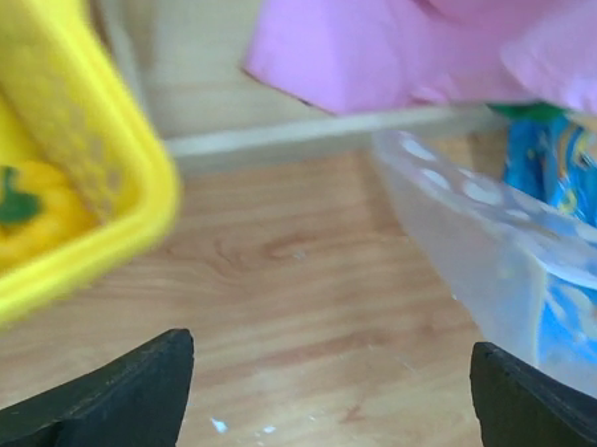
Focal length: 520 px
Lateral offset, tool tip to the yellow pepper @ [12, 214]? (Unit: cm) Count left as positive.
18.8
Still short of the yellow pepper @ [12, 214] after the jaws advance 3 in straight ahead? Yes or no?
yes
